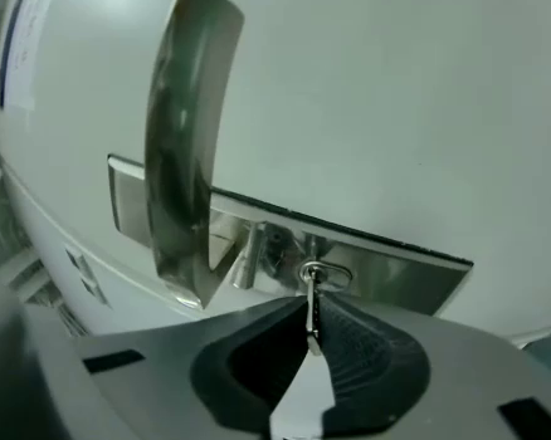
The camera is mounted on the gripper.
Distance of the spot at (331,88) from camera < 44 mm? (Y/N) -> N
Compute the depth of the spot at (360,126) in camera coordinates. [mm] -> 113 mm
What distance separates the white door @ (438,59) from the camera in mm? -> 75 mm
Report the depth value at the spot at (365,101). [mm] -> 105 mm
